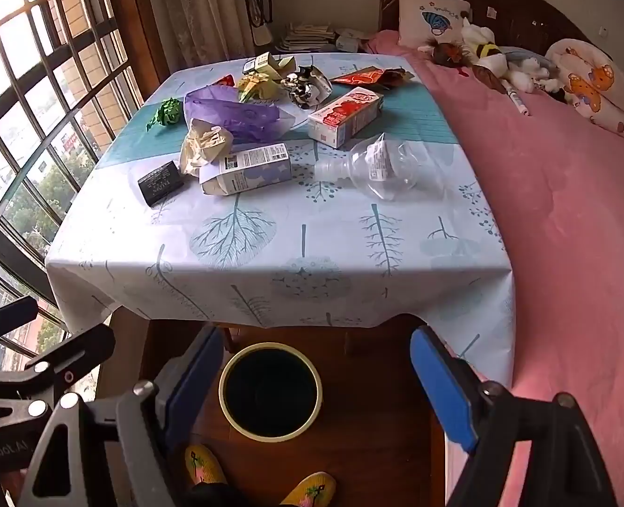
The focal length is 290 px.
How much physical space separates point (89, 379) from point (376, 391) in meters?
0.838

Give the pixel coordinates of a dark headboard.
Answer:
(527, 10)

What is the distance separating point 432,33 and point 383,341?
135.2 centimetres

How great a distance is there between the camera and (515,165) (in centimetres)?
56.9

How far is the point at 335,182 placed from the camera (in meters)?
0.349

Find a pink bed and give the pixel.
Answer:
(574, 234)

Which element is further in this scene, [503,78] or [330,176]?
[503,78]

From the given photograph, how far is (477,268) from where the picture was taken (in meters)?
0.275

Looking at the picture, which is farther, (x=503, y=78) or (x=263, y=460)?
(x=503, y=78)

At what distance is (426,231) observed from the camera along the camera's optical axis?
0.991 feet

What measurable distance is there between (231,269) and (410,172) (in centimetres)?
23.5

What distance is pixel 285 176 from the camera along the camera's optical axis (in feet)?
1.142

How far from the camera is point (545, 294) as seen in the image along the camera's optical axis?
387mm

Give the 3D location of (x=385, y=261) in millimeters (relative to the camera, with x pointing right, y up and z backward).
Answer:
(74, -8, -284)

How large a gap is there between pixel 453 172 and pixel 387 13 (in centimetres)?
137.7

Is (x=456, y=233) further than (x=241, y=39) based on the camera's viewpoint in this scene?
No

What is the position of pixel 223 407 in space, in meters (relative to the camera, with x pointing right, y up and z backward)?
(-0.206, -0.357, -0.572)

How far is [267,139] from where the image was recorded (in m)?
0.396

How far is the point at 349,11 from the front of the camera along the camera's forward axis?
44.49 inches
